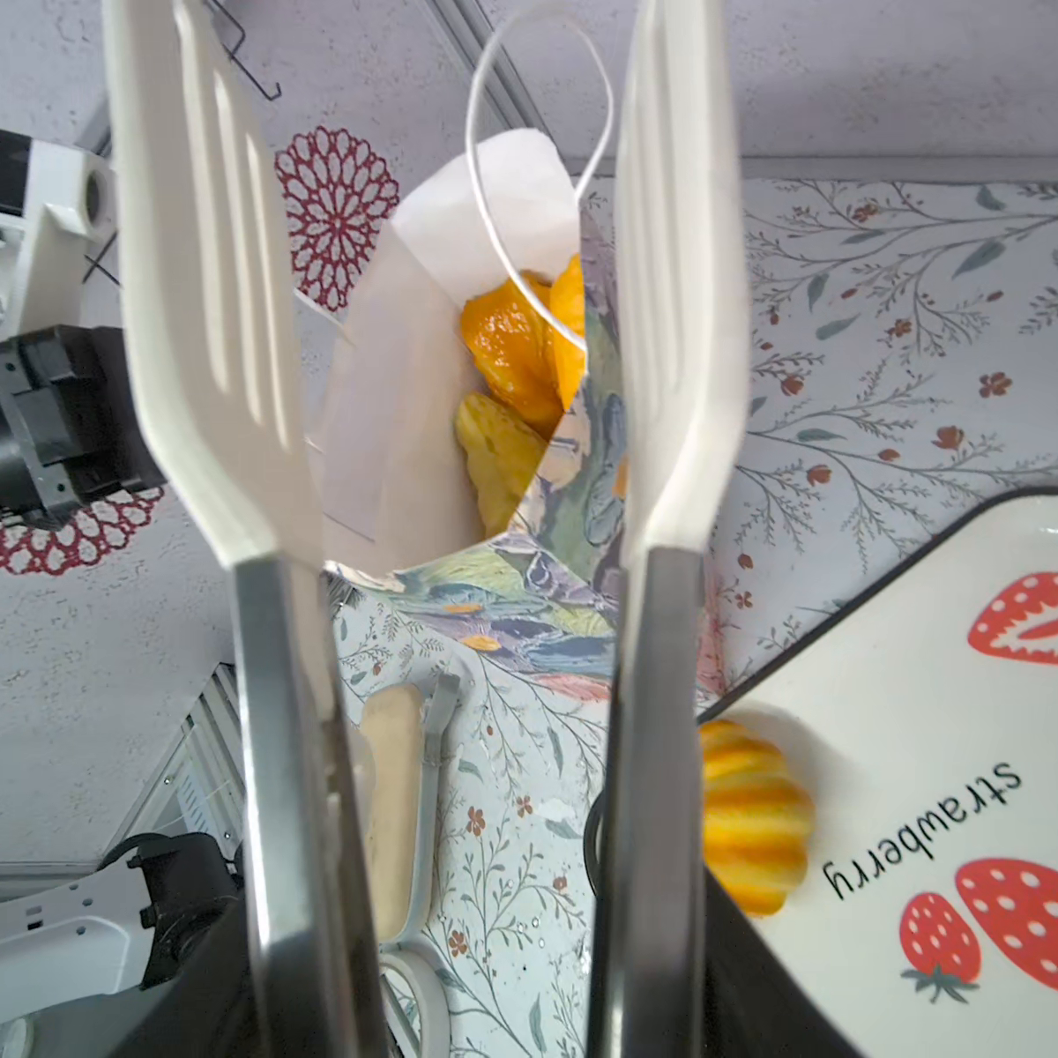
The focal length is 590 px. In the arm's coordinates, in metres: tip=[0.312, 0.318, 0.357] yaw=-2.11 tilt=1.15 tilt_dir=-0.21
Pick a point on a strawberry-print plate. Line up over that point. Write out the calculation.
Strawberry-print plate: pixel (1053, 725)
Spot straight below the gripper: (836, 895)
Error right in the picture: about 0.119 m
Error up in the picture: about 0.066 m
Picture right, in the arm's axes = (cos(yaw), sin(yaw)) = (cos(-2.11), sin(-2.11)) = (-0.513, -0.858)
Picture up, in the arm's axes = (-sin(yaw), cos(yaw)) = (0.858, -0.513)
Move = error right * picture right + error up * picture up = 0.119 * (-0.513, -0.858) + 0.066 * (0.858, -0.513) = (-0.004, -0.136) m
Target = tip + move = (0.312, 0.318) + (-0.004, -0.136) = (0.308, 0.182) m
Length of the move = sqrt((-0.004)^2 + (-0.136)^2) = 0.136 m
Already lined up (within 0.02 m)? 0.136 >= 0.02, so no
